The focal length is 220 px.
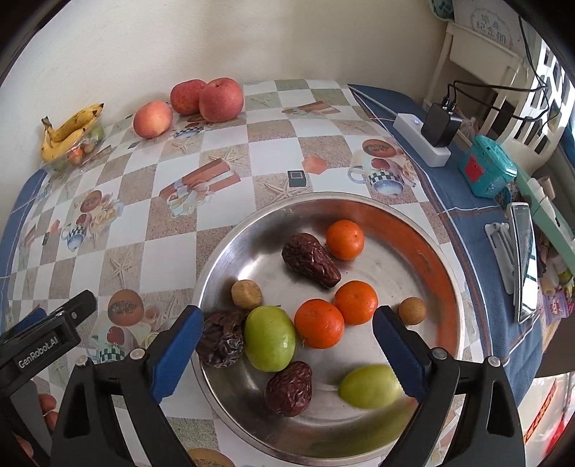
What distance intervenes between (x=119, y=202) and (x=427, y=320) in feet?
1.258

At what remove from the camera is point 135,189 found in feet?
0.776

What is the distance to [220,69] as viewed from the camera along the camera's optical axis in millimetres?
332

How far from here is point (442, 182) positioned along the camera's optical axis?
0.805 ft

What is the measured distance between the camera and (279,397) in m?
0.123

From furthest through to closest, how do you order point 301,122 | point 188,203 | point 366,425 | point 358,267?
point 301,122 > point 188,203 > point 358,267 > point 366,425

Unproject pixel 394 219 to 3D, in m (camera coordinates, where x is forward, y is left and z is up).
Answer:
(0.188, -0.102, 0.026)

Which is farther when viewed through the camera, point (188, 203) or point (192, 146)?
point (192, 146)

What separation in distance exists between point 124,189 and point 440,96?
71.3 centimetres

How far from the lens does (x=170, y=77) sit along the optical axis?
12.41 inches

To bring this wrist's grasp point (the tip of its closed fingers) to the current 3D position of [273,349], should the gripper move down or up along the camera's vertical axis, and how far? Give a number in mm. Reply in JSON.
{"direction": "down", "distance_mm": 31}

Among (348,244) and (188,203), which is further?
(188,203)

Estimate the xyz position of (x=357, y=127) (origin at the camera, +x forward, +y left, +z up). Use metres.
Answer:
(0.286, -0.107, 0.181)

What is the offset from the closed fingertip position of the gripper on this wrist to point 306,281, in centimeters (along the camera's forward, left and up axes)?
(6.2, -1.7, 0.6)

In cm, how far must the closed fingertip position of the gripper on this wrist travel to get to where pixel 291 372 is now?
5.3

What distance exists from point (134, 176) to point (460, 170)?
511mm

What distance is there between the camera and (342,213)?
0.656 ft

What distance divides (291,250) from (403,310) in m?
0.110

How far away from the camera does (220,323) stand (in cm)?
12.9

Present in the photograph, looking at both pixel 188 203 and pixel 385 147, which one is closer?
pixel 188 203

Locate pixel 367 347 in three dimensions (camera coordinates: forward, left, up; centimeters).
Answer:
(16.4, -6.8, -8.5)

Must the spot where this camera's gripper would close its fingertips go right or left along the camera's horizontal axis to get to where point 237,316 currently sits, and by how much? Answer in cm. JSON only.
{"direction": "left", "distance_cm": 3.5}

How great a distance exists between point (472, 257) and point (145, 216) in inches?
15.45

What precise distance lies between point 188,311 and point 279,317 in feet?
0.218

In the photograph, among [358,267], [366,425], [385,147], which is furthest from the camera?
[385,147]

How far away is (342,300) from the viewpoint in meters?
0.157

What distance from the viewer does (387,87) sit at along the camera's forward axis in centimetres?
40.1
